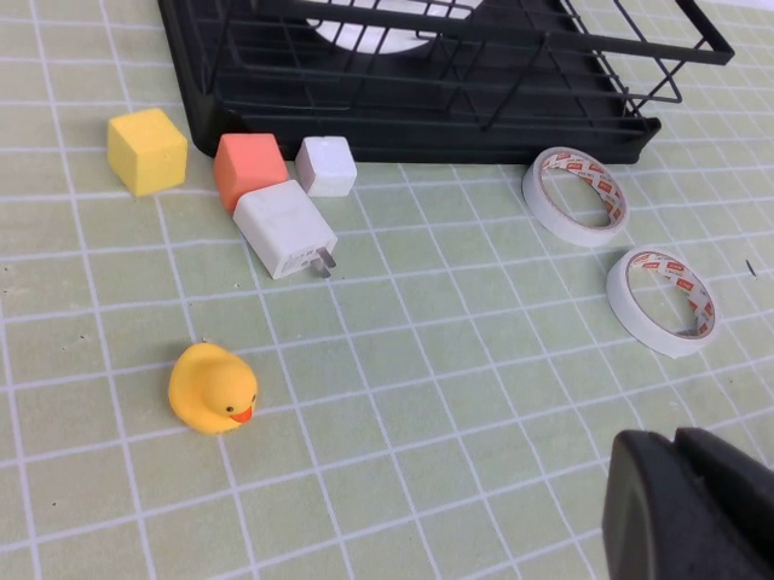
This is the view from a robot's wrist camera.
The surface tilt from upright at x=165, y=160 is 7°.
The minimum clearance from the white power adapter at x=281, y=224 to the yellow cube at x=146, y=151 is 4 cm.
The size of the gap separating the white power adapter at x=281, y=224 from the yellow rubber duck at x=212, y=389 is 7 cm.
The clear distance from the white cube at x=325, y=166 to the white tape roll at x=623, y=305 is 21 cm.
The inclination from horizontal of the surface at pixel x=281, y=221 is 2°.
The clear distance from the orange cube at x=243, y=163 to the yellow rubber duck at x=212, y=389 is 11 cm.
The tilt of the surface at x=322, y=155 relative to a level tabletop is 5°.
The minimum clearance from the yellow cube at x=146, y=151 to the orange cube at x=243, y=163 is 2 cm.
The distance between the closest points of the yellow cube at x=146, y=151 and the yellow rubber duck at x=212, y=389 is 12 cm.
